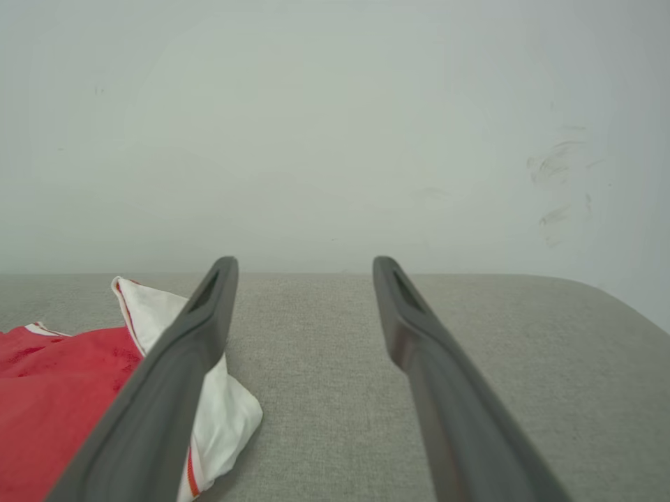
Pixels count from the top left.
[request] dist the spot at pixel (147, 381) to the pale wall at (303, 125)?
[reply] 53.0 centimeters
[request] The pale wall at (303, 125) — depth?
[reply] 54.1 centimeters
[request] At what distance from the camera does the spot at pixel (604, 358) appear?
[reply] 31.9 centimeters
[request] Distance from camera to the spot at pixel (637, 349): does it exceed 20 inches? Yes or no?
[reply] No
